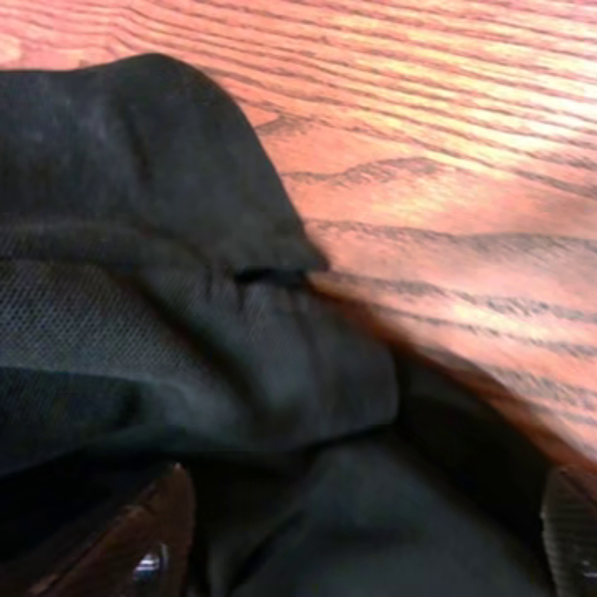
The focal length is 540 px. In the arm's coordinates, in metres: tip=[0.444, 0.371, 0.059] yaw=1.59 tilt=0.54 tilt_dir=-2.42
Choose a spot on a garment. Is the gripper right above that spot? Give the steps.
Garment: at (93, 337)
Where the gripper would land: (448, 413)
Offset right in the picture ≈ -0.090 m
Offset up in the picture ≈ 0.022 m
Picture right, in the arm's axes = (cos(yaw), sin(yaw)) = (cos(1.59), sin(1.59)) = (-0.019, 1.000)
Picture up, in the arm's axes = (-sin(yaw), cos(yaw)) = (-1.000, -0.019)
Move = offset right × picture right + offset up × picture up = -0.090 × (-0.019, 1.000) + 0.022 × (-1.000, -0.019) = (-0.020, -0.090) m
Target = tip + move = (0.444, 0.371) + (-0.020, -0.090) = (0.424, 0.281) m
Distance to move = √((-0.020)² + (-0.090)²) = 0.092 m
Lined up (within 0.02 m)? 0.092 ≥ 0.02, so no
